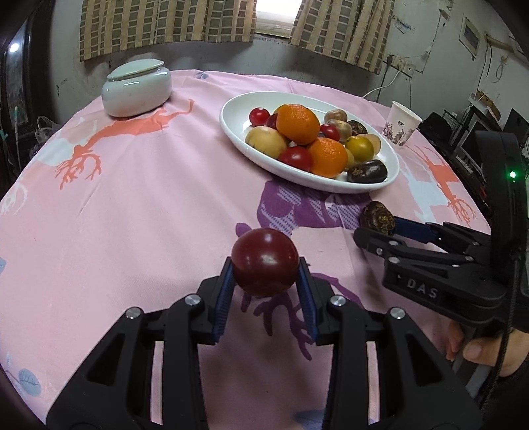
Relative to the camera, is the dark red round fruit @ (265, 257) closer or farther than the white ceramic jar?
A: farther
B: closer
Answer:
B
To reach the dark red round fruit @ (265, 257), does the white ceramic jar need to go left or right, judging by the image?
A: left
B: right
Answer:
B
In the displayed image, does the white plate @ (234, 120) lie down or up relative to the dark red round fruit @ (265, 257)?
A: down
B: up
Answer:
B
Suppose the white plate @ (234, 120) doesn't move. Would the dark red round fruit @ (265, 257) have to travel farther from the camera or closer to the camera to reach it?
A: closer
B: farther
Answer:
B
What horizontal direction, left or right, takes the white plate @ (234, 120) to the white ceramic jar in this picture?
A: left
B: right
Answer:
A
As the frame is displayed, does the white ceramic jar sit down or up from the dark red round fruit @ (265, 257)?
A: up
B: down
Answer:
A
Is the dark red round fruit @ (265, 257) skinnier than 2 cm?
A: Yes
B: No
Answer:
B
